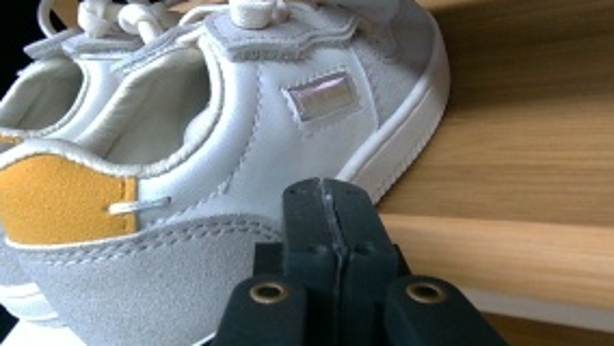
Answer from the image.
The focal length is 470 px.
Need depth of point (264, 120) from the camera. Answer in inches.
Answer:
approx. 4.1 in
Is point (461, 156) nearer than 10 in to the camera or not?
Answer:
yes
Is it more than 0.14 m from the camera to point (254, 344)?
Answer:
no
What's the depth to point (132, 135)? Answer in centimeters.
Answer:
approx. 12.7 cm
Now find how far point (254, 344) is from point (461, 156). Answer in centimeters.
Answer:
approx. 10.3 cm
